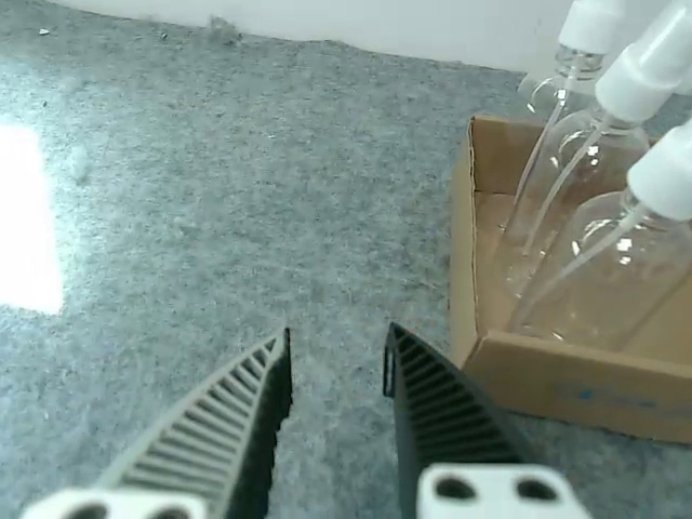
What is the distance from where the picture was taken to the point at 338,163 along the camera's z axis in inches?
13.00

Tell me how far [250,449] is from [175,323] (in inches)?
6.62

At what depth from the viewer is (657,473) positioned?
0.670ft

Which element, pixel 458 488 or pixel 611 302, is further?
pixel 611 302

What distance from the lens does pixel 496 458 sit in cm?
8.3

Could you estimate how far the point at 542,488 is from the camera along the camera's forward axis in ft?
0.245

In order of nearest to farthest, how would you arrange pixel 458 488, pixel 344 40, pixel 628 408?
pixel 458 488 → pixel 628 408 → pixel 344 40

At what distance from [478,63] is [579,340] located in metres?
0.324

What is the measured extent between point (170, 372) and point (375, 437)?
0.320ft

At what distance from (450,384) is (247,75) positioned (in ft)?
1.189

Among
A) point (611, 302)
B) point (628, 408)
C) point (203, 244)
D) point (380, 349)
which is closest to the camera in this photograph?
point (611, 302)

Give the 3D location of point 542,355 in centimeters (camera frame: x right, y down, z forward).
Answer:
(7.1, 3.3, 17.5)

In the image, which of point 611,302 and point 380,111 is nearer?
point 611,302

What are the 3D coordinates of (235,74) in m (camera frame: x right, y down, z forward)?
(-0.090, -0.155, 0.402)

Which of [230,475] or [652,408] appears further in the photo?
[652,408]

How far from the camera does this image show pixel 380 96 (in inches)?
15.30

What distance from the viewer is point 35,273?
25.9cm

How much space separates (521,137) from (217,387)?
234 millimetres

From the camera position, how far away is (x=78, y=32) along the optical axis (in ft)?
1.437

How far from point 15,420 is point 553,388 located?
22.3 cm

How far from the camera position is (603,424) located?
20.8cm

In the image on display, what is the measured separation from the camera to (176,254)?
271 mm

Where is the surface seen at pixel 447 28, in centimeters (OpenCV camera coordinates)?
(8.8, -20.0, 41.9)
